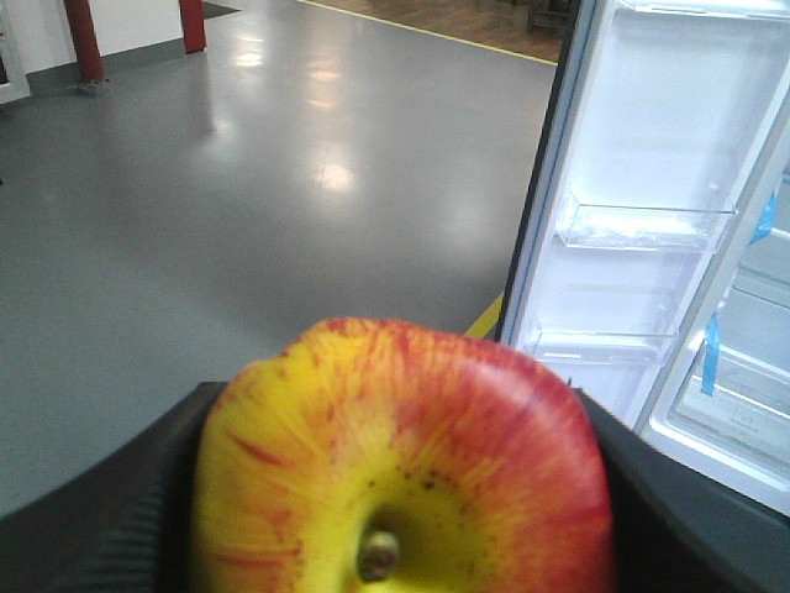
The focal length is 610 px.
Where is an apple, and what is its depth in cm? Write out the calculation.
Position in the image: (390, 456)
Edge pixels: (199, 455), (599, 455)
Size in pixels = 599 − 199 = 400 px
Actual size ≈ 5.9 cm
Depth = focal length × actual size ÷ size in pixels = 610 × 5.9 ÷ 400 = 9.0 cm
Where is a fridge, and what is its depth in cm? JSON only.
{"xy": [648, 289], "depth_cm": 115.9}
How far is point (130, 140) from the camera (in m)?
2.779
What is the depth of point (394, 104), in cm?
335.9
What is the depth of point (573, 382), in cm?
130.6
